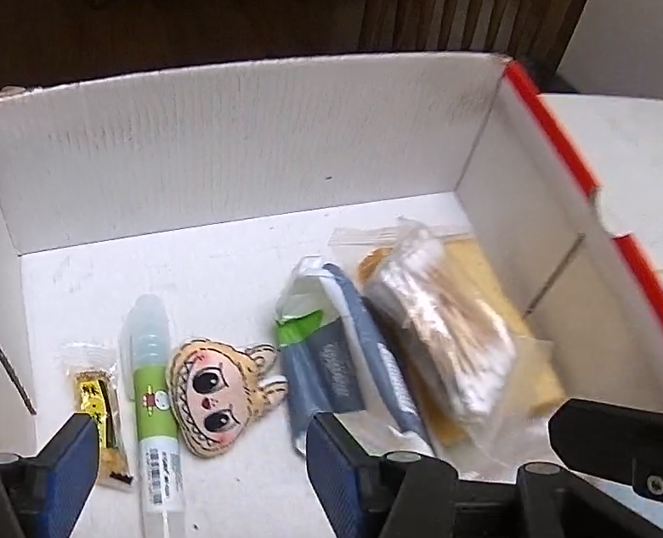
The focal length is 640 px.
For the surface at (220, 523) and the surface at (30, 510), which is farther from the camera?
The surface at (220, 523)
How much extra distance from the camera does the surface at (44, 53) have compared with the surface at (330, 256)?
117.9 cm
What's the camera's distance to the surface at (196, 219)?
35.3 cm
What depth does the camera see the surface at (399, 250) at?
27.7 cm
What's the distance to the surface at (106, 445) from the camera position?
26.1 cm
